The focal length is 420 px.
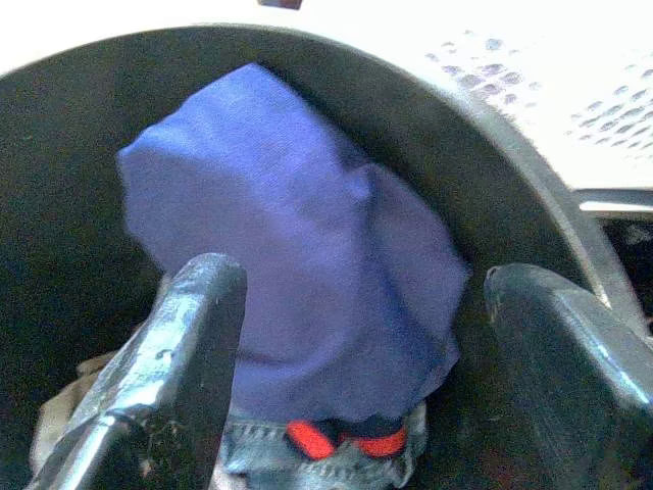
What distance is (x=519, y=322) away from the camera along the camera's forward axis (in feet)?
0.284

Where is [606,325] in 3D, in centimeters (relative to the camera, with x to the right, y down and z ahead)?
(4.5, 1.3, 6.7)

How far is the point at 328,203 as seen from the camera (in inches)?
5.71

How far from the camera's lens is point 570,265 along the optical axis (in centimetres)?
11.9

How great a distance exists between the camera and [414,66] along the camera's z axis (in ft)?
0.431

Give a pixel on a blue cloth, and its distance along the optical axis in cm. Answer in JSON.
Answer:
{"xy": [307, 256], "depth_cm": 14.7}

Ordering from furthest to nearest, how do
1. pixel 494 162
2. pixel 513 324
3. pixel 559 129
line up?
1. pixel 559 129
2. pixel 494 162
3. pixel 513 324

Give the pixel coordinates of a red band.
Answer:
(312, 441)

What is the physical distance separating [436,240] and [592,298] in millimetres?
83

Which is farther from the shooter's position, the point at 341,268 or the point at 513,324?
the point at 341,268

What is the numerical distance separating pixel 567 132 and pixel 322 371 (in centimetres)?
15.2

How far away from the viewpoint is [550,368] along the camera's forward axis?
74mm

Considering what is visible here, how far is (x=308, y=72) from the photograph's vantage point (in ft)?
0.477

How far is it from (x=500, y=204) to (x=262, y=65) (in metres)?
0.096

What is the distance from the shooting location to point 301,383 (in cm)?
17.6

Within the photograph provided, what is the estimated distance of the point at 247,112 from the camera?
149mm

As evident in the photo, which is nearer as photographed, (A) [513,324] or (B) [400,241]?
(A) [513,324]

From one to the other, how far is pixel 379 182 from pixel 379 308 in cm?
4.7

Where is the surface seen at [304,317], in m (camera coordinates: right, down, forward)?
(-0.010, 0.028, 0.159)
